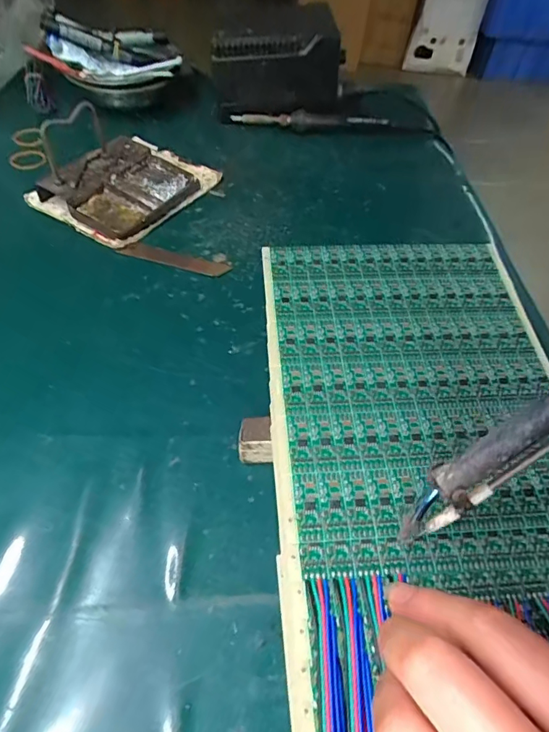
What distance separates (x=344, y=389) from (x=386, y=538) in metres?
0.080

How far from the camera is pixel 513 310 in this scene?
292 mm

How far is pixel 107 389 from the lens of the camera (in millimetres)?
305

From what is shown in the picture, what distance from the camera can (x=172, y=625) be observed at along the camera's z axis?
0.222m

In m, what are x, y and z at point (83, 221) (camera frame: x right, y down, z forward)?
(-0.168, -0.127, 0.399)

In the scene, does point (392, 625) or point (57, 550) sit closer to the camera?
point (392, 625)

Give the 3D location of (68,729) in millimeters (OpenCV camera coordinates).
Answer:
(-90, 158, 197)

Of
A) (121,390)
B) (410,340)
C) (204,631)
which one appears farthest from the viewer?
(121,390)

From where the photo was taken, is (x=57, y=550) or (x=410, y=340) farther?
(x=410, y=340)

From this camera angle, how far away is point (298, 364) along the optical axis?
0.852ft

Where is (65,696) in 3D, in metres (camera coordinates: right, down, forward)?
(-0.094, 0.149, 0.204)

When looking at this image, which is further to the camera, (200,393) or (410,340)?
(200,393)

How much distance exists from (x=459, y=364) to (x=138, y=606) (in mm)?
218

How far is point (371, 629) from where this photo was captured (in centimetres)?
19.0

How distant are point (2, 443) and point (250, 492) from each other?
0.515ft

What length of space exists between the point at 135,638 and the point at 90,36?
23.54 inches

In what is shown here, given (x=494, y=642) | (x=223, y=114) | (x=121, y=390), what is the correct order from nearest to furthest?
1. (x=494, y=642)
2. (x=121, y=390)
3. (x=223, y=114)

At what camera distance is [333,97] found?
0.557 m

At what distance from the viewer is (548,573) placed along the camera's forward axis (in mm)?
204

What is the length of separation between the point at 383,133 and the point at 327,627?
52.9 cm

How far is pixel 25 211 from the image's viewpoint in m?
0.423

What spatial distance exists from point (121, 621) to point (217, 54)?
0.538 m

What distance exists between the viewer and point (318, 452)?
0.752 ft
